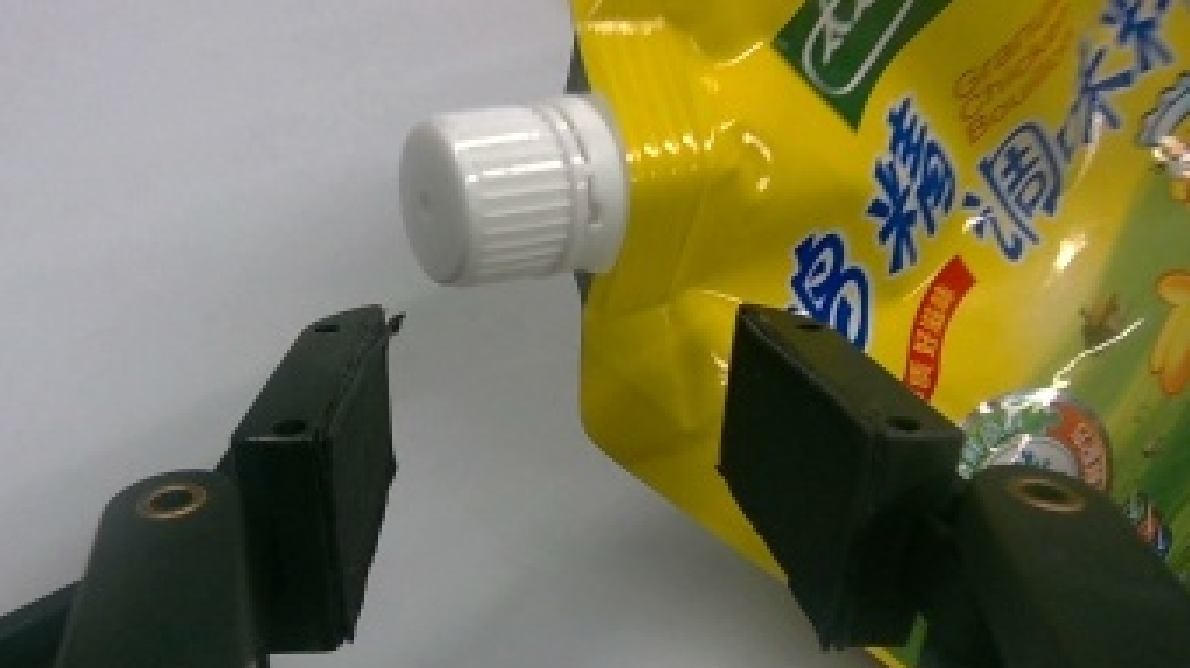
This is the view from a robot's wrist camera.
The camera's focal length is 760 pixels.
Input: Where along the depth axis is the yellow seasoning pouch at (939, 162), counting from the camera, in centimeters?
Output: 12cm.
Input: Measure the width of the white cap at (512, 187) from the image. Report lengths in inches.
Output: 1in.
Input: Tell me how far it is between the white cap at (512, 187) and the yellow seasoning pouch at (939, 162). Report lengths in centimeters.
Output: 7cm.
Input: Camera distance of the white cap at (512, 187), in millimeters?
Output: 89mm.
